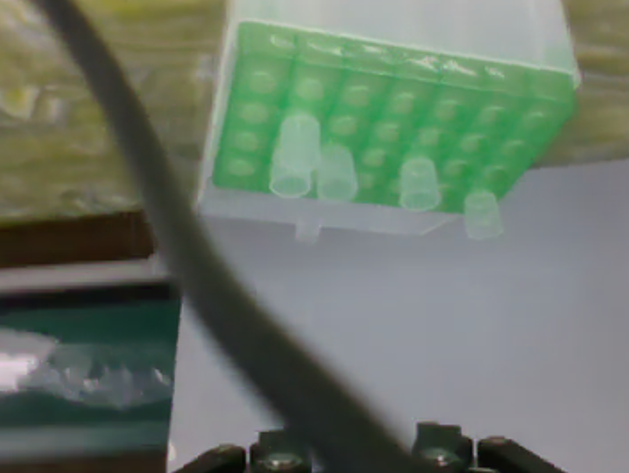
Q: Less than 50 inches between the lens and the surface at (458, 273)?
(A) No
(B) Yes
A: (B) Yes
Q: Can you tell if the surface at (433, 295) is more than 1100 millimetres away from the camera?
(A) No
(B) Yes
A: (A) No
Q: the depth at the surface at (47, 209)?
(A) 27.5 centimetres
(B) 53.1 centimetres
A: (B) 53.1 centimetres
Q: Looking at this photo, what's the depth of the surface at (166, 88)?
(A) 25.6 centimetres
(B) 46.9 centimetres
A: (B) 46.9 centimetres
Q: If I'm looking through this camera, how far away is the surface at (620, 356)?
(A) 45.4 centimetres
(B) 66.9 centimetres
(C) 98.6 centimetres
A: (B) 66.9 centimetres
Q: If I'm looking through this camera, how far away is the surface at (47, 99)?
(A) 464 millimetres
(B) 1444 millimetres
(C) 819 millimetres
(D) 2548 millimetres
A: (A) 464 millimetres
